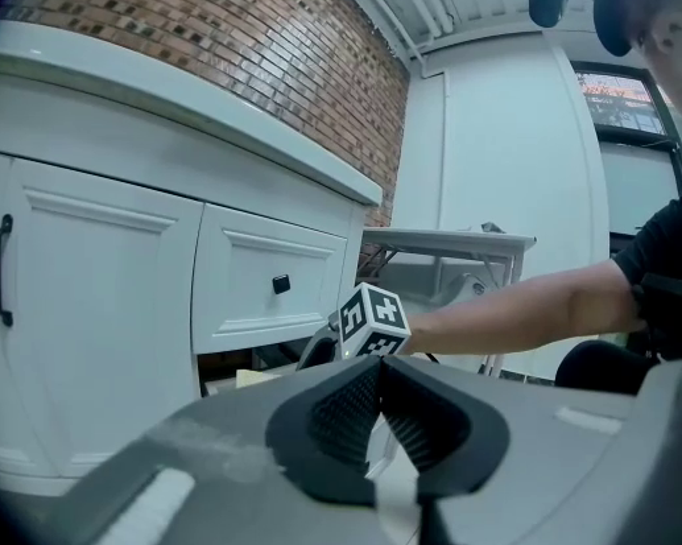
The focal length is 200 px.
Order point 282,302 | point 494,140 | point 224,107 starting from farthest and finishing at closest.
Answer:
1. point 494,140
2. point 282,302
3. point 224,107

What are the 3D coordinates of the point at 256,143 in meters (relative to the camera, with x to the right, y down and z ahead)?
(-0.130, -0.185, 0.251)

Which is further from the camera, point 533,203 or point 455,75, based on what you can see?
point 455,75

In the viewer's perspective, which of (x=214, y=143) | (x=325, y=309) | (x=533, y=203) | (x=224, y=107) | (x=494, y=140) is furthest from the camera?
(x=494, y=140)

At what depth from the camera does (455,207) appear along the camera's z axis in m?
1.029

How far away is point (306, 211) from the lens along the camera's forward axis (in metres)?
0.369

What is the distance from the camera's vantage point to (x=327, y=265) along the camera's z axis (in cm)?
42.5

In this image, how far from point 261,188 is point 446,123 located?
1441mm

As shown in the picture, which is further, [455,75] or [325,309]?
[455,75]

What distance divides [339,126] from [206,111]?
0.921 metres

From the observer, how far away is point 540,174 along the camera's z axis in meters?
0.689

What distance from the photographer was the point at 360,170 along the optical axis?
1.052 meters

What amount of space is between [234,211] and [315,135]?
2.540 ft

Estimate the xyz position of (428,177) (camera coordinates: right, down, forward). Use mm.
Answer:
(570, -631, 1145)

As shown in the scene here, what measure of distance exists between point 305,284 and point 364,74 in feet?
4.568

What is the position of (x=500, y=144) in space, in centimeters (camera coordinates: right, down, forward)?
(95.4, -77.1, 82.4)

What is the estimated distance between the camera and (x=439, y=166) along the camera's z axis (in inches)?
43.02

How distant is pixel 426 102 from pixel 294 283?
5.622 feet

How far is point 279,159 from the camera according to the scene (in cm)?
29.3

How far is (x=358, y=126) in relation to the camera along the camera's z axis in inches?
38.24

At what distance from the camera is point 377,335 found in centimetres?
21.7

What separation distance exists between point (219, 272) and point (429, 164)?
4.472 ft
